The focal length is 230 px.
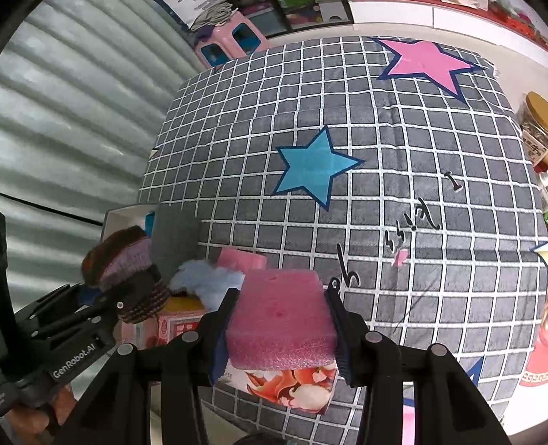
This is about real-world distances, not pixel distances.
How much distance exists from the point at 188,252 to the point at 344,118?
0.32m

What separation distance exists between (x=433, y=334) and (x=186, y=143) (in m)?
0.55

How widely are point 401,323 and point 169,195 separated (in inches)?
17.88

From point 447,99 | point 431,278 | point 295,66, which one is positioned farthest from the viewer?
point 295,66

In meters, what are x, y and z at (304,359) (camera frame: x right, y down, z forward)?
(0.013, 0.057, 0.081)

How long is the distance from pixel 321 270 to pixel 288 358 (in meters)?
0.20

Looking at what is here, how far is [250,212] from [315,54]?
1.158 feet

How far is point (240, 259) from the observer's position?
298 millimetres

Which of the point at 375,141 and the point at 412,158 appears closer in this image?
the point at 412,158

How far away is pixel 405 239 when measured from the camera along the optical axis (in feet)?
0.77

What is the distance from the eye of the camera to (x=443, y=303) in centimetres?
19.6

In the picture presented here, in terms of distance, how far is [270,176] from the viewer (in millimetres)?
335

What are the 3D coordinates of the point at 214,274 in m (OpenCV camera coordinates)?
(-0.077, 0.067, 0.280)

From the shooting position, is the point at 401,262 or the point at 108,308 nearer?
the point at 108,308

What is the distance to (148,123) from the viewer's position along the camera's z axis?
940 mm

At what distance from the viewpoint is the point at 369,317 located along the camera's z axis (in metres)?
0.23

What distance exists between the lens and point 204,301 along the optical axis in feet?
0.82

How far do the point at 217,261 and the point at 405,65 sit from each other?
0.47 m

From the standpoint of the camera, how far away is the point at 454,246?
205 millimetres

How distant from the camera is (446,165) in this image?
23.0cm

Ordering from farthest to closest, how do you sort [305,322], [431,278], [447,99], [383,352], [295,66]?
[295,66]
[447,99]
[431,278]
[305,322]
[383,352]

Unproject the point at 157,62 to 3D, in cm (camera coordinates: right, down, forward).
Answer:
(-63.8, -88.3, 87.8)

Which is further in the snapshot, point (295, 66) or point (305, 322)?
point (295, 66)
